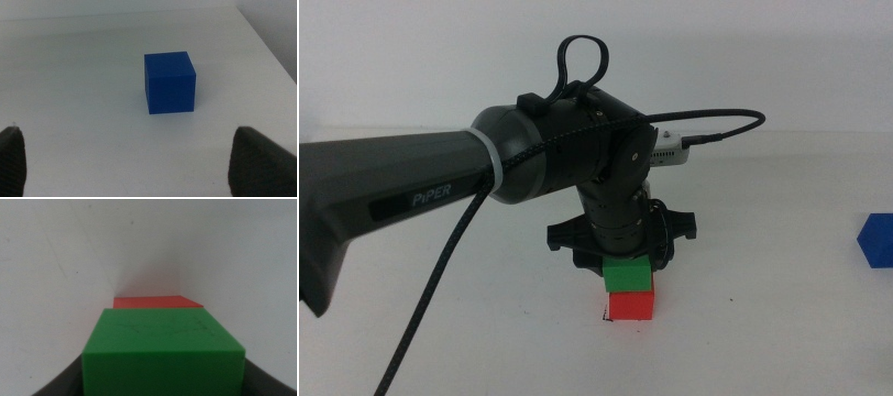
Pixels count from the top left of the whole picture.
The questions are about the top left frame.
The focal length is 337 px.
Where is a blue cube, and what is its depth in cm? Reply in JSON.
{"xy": [171, 80], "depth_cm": 35.8}
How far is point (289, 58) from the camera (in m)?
0.669
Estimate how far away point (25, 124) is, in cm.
38.5
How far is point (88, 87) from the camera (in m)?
0.438
